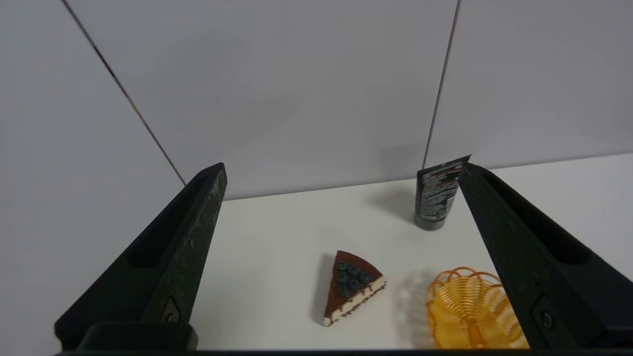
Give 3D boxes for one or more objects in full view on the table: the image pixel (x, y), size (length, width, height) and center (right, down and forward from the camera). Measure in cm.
1. black tube container: [437, 186]; [7.0, 3.3, 11.7]; [17.7, 3.4, 45.3] cm

